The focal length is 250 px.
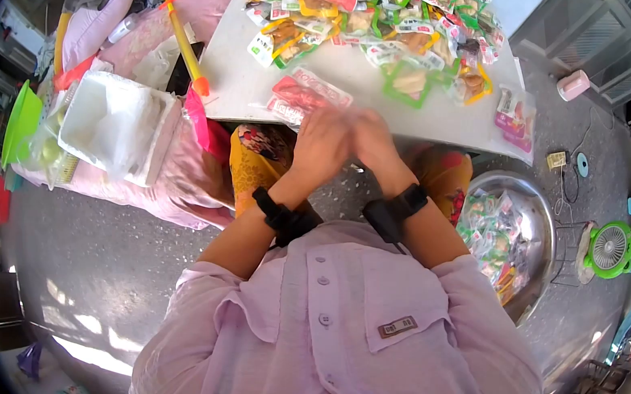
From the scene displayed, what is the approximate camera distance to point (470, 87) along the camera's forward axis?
0.417 m

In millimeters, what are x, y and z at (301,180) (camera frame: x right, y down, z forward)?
(-20, -23, 350)

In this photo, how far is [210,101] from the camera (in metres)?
0.447

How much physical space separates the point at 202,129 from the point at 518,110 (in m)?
0.700

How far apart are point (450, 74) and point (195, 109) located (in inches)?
21.00

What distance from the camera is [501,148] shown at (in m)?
0.411

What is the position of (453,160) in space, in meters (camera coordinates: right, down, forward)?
(0.285, -0.073, 0.449)

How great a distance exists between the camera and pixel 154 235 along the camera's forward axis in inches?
35.99

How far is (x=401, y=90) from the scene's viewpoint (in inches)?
16.41

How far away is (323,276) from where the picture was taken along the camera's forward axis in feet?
0.843

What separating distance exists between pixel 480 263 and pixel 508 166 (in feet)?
1.648

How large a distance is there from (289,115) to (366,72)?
0.581 feet

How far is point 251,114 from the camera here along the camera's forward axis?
0.444 meters

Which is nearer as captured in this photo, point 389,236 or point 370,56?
point 389,236

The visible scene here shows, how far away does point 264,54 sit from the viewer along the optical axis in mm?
434

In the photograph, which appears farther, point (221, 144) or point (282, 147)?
point (221, 144)

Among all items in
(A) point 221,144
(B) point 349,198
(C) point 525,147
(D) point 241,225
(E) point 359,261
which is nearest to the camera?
(E) point 359,261

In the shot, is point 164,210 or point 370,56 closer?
point 370,56

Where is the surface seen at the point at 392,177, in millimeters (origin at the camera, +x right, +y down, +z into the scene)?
(112, -29, 349)

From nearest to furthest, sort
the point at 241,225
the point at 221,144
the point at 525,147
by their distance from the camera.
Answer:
the point at 241,225 < the point at 525,147 < the point at 221,144

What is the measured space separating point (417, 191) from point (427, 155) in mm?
231

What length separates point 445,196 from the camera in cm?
43.6

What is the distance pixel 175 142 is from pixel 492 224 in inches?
42.67
